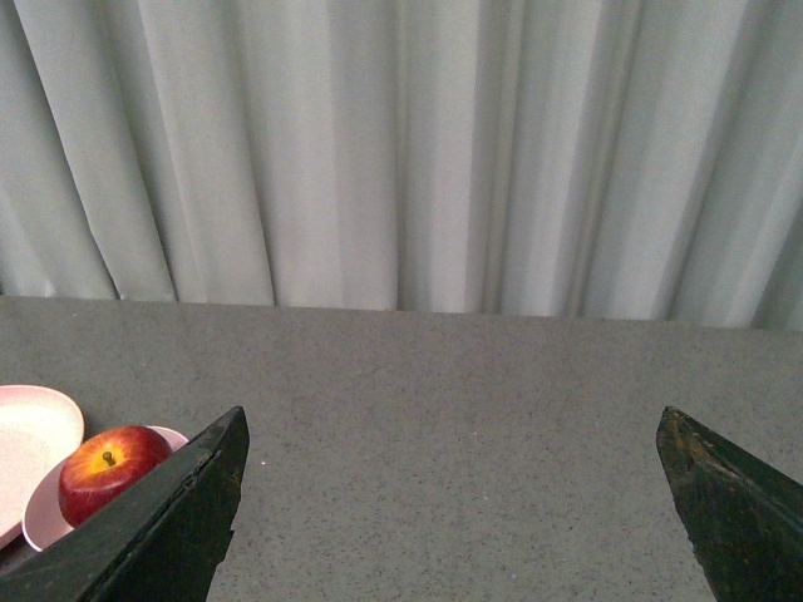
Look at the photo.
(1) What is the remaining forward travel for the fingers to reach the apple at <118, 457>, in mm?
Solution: Roughly 179 millimeters.
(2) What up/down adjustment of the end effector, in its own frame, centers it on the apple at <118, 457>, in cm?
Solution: Down: 20.4 centimeters.
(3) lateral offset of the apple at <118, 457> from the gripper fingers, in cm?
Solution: Left: 21.4 centimeters.
